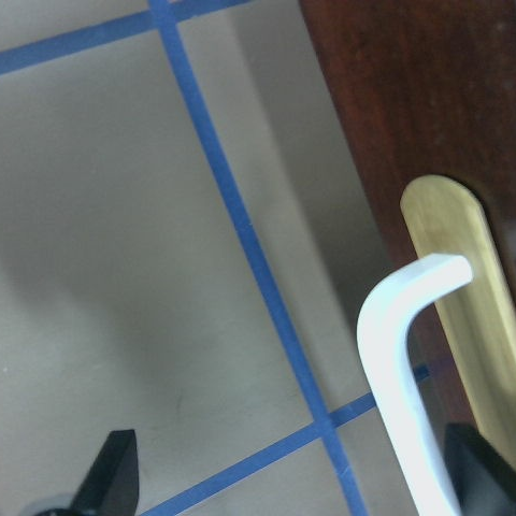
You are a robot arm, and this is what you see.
Panning which way, left or right, would bring the white loop handle at (x=410, y=289) through the centre of the view before it exits?
Answer:
Right.
Does the brass plate at (x=443, y=214) appear somewhere other than left of the photo's centre?
Answer:
Yes.
Ignoring the half of the frame that the white loop handle at (x=410, y=289) is in, which half remains to look at, right or left?
Answer:
Left.
